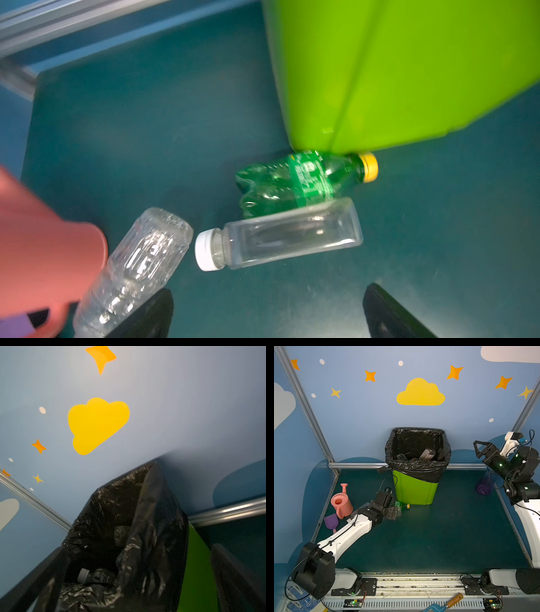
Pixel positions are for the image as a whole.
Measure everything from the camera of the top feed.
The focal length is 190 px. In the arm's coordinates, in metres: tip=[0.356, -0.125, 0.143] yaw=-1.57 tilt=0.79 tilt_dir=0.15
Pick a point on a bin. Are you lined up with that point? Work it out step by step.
Bin: pixel (408, 73)
Spot straight below the gripper: (281, 267)
Gap right in the image ~ 0.094 m
Gap up in the image ~ 0.120 m
Image right, in the arm's axes = (cos(yaw), sin(yaw)) = (cos(-1.57), sin(-1.57)) = (0.001, -1.000)
Image up, in the arm's axes = (-sin(yaw), cos(yaw)) = (1.000, 0.001)
Move = gap right * image right + gap up * image up = 0.094 * (0.001, -1.000) + 0.120 * (1.000, 0.001) = (0.120, -0.094) m
New position = tip + move = (0.356, -0.125) + (0.120, -0.094) = (0.476, -0.219) m
Distance to move = sqrt(0.120**2 + (-0.094)**2) = 0.152 m
Lined up (within 0.02 m)? 0.152 >= 0.02, so no
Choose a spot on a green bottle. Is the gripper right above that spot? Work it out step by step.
Green bottle: pixel (298, 182)
Spot straight below the gripper: (281, 267)
Gap right in the image ~ 0.023 m
Gap up in the image ~ 0.081 m
Image right, in the arm's axes = (cos(yaw), sin(yaw)) = (cos(-1.57), sin(-1.57)) = (0.001, -1.000)
Image up, in the arm's axes = (-sin(yaw), cos(yaw)) = (1.000, 0.001)
Move = gap right * image right + gap up * image up = 0.023 * (0.001, -1.000) + 0.081 * (1.000, 0.001) = (0.081, -0.023) m
New position = tip + move = (0.356, -0.125) + (0.081, -0.023) = (0.437, -0.148) m
Distance to move = sqrt(0.081**2 + (-0.023)**2) = 0.084 m
Lined up (within 0.02 m)? 0.084 >= 0.02, so no
